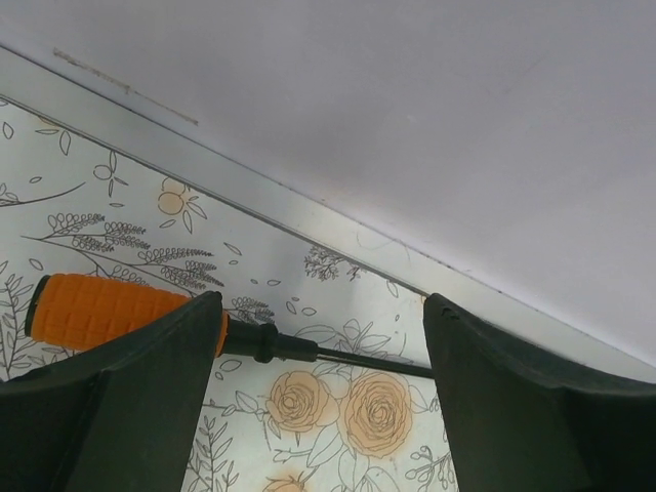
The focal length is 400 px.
What's the distance from my viewpoint to pixel (467, 299)?
A: 0.236 m
B: 0.435 m
C: 0.128 m
D: 0.070 m

A

please estimate depth for pixel (447, 279)
A: 0.233 m
B: 0.399 m

A

Between pixel (626, 367) and pixel (356, 449), what's closest to the camera?
A: pixel (626, 367)
B: pixel (356, 449)

B

hey which is further back, pixel (478, 328) or pixel (390, 167)
A: pixel (390, 167)
B: pixel (478, 328)

A

